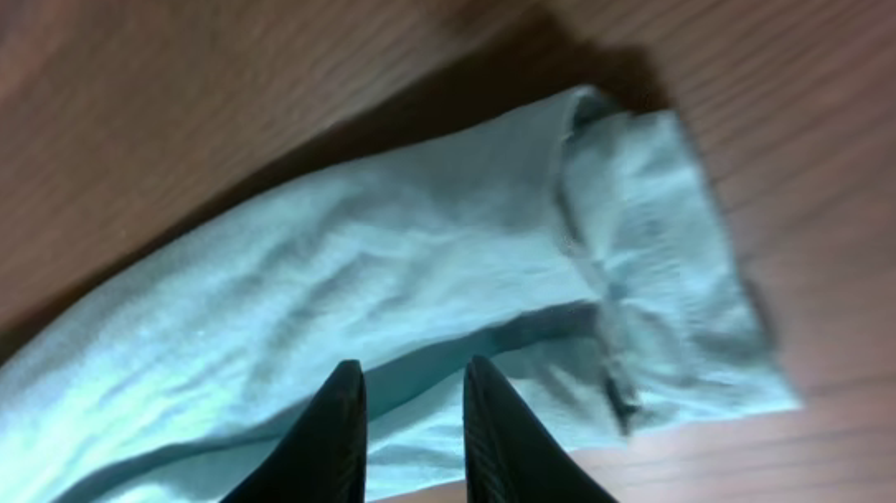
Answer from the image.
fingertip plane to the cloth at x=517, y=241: 5.3 centimeters.
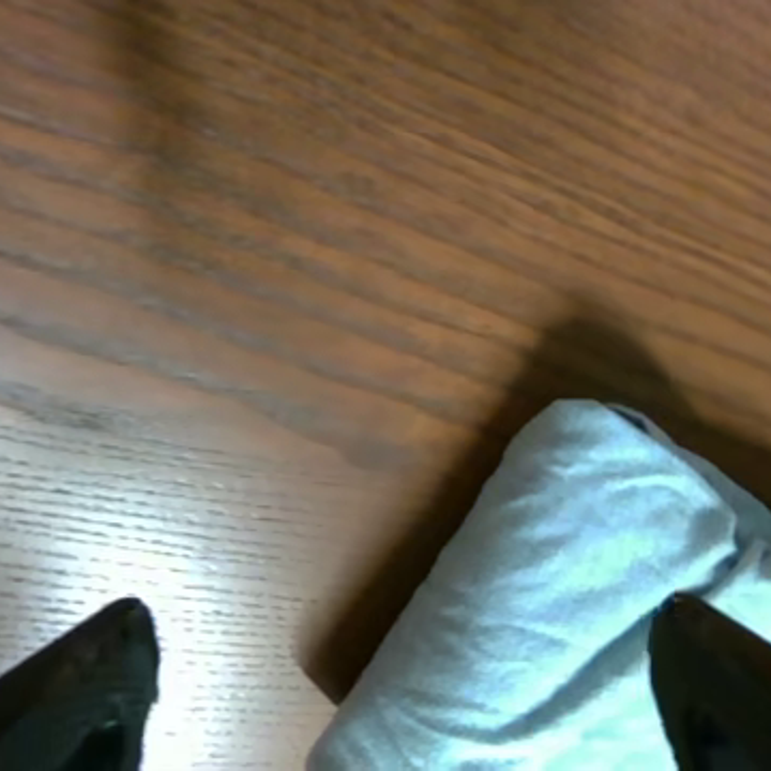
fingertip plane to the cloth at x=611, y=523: 9.1 centimeters.
